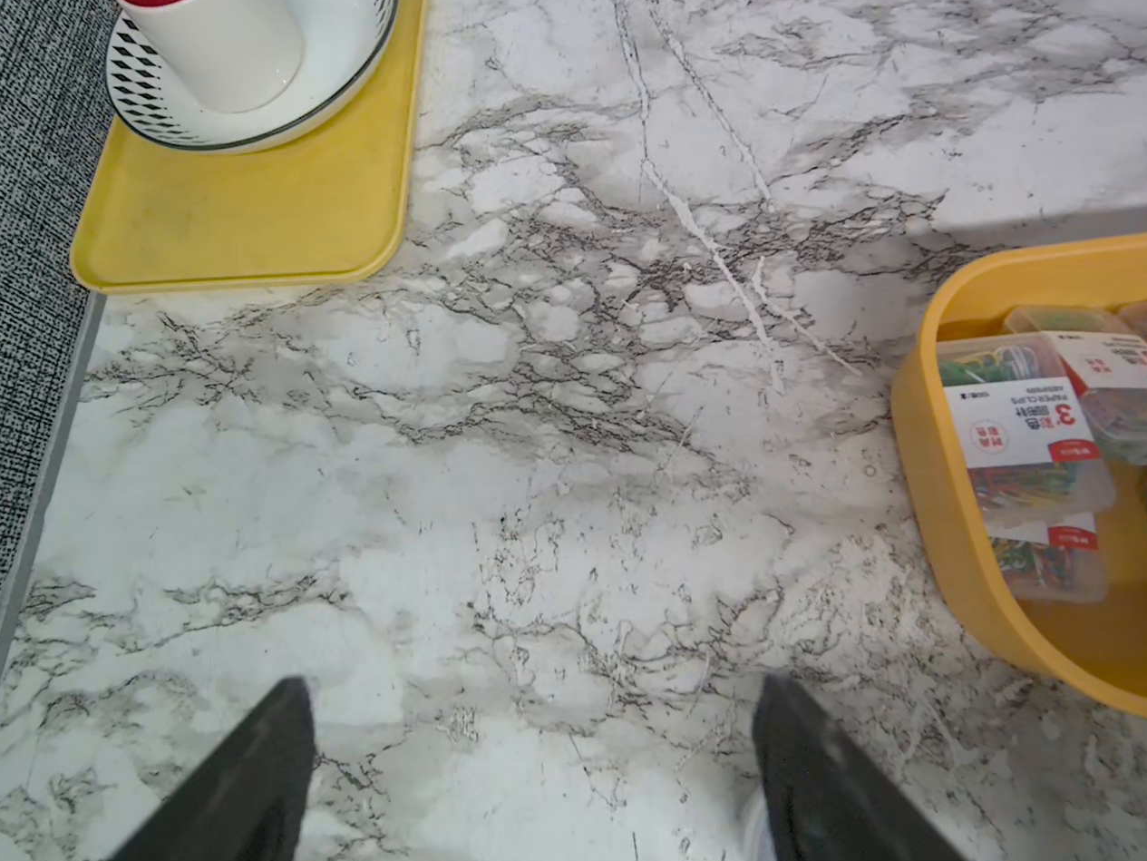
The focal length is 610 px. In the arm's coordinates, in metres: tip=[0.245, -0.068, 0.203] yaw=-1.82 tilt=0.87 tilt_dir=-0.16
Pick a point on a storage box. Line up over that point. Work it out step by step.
Storage box: pixel (930, 506)
Where the gripper would land: (568, 660)
Gap right in the picture ≈ 0.153 m
Gap up in the picture ≈ 0.056 m
Picture right, in the arm's axes = (cos(yaw), sin(yaw)) = (cos(-1.82), sin(-1.82)) = (-0.247, -0.969)
Picture up, in the arm's axes = (-sin(yaw), cos(yaw)) = (0.969, -0.247)
Move = gap right × picture right + gap up × picture up = 0.153 × (-0.247, -0.969) + 0.056 × (0.969, -0.247) = (0.016, -0.162) m
Goal = tip + move = (0.245, -0.068) + (0.016, -0.162) = (0.261, -0.230) m
Distance to move = √(0.016² + (-0.162)²) = 0.163 m
Already lined up (within 0.02 m)? 0.163 ≥ 0.02, so no
